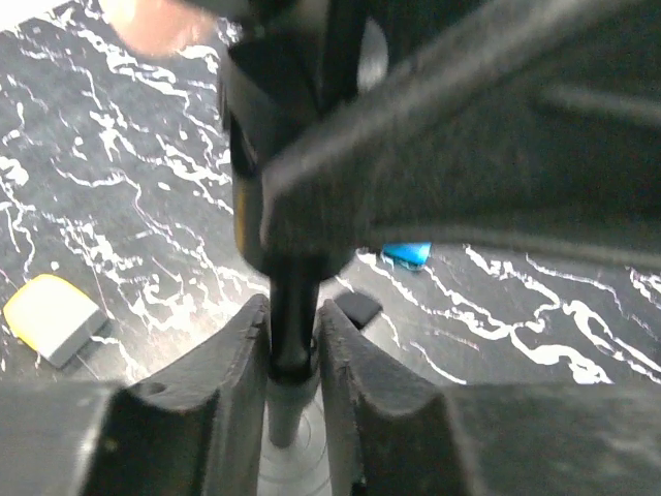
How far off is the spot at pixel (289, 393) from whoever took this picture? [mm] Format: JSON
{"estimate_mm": 126}
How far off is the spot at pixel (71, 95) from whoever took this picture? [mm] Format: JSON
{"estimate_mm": 405}
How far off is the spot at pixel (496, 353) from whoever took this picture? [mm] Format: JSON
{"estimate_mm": 314}
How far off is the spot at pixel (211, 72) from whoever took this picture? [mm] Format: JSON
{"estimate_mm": 440}
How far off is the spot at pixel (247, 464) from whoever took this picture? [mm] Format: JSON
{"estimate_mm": 106}
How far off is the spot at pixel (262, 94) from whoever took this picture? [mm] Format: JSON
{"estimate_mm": 66}
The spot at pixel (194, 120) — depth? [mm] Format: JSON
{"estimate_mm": 403}
